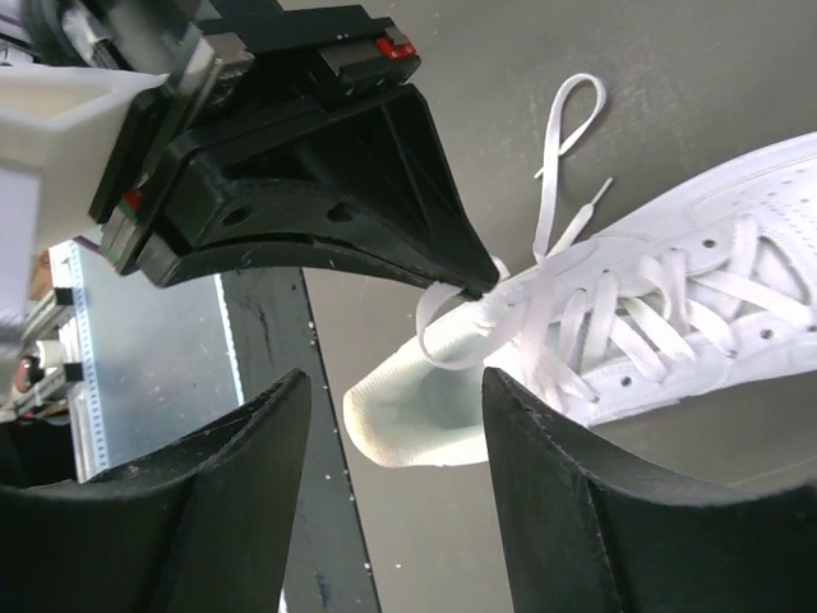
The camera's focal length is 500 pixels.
The axial distance from the jaws to the white sneaker located at (684,300) is 4 centimeters.
The white sneaker located at (684,300) is positioned to the gripper's right.
